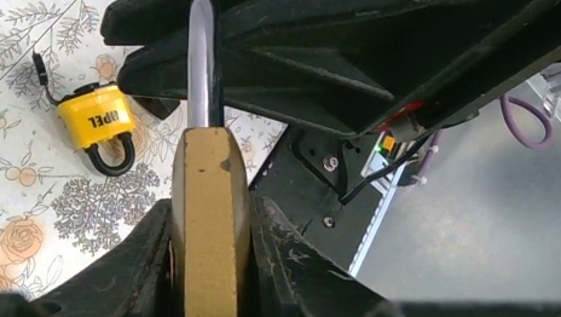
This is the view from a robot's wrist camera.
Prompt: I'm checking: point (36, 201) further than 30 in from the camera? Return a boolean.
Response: False

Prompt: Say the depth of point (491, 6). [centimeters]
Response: 12.5 cm

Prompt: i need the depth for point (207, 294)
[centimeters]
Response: 8.1 cm

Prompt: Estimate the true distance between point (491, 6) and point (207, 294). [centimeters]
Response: 9.4 cm

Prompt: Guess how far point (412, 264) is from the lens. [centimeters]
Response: 53.4 cm

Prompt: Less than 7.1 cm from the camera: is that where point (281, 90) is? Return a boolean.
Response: False

